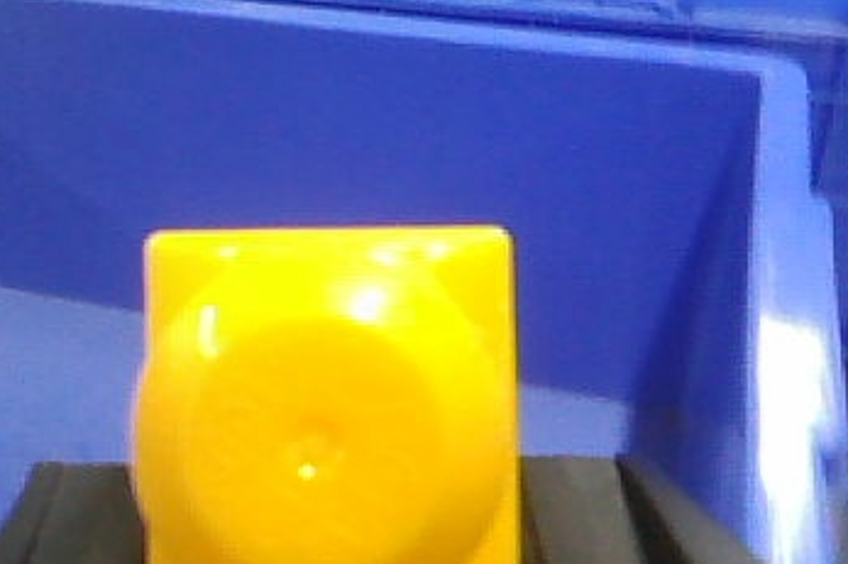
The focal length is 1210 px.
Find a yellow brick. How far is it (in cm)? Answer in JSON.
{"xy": [326, 513], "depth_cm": 8.0}
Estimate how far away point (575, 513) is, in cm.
10.0
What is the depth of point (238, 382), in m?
0.081
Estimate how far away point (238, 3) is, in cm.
55.1
